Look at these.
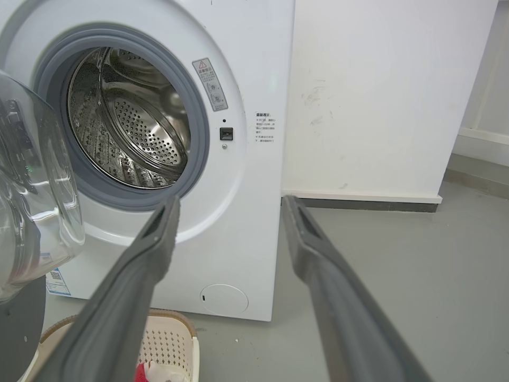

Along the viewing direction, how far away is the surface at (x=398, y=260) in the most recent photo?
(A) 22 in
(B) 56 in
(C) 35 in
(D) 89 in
C

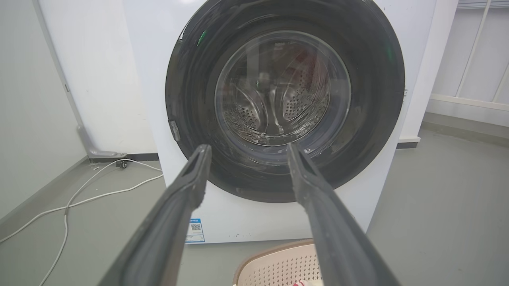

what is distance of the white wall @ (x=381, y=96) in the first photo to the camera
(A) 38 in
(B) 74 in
A

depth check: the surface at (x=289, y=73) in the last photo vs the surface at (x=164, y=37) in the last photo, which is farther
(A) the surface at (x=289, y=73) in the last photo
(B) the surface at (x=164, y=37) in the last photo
A

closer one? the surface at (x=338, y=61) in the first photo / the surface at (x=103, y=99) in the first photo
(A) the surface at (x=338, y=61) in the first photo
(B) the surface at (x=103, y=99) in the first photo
B

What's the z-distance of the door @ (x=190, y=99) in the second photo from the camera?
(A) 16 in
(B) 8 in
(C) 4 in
A

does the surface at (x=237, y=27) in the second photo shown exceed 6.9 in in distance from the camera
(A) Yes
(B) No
A

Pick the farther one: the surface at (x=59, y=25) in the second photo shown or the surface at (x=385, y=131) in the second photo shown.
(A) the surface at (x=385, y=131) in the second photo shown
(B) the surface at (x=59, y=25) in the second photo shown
B

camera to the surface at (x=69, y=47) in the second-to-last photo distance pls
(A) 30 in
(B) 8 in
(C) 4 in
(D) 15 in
D

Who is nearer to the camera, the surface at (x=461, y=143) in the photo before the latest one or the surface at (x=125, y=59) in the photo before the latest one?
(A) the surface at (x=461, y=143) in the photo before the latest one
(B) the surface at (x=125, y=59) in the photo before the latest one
B

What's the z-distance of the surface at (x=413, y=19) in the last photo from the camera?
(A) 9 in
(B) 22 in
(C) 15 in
C

